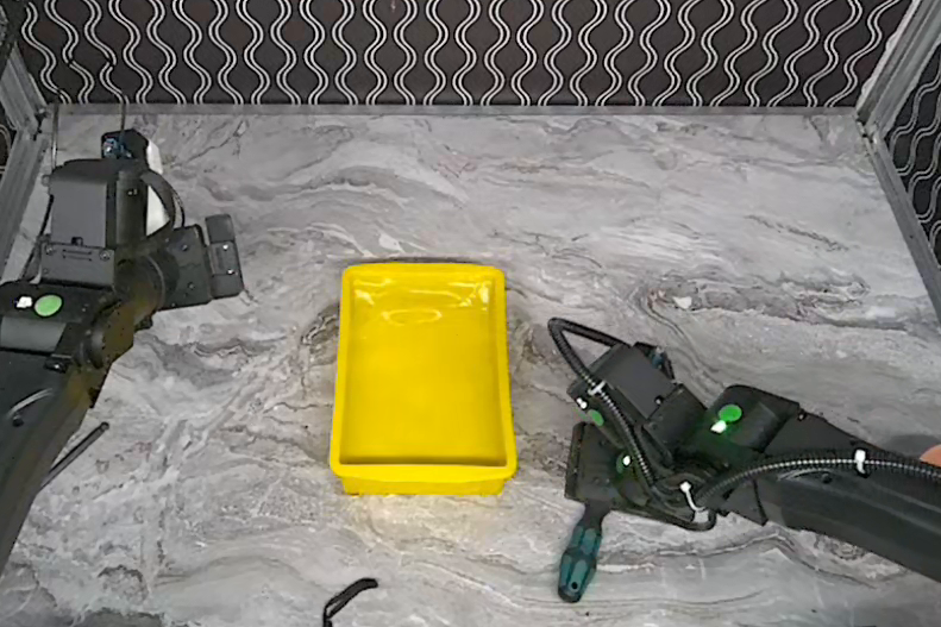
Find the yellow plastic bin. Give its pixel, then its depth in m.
(424, 393), 0.971 m
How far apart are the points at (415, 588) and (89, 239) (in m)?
0.48
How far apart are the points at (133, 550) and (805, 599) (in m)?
0.64
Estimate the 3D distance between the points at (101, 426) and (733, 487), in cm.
64.8
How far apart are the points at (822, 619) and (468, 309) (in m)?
0.46
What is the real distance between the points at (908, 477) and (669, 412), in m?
0.17
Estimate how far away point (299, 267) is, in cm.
106.6
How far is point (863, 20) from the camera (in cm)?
115.0
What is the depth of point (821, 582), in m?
0.84
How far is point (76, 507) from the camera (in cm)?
88.5
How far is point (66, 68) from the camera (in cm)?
121.7
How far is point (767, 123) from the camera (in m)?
1.22
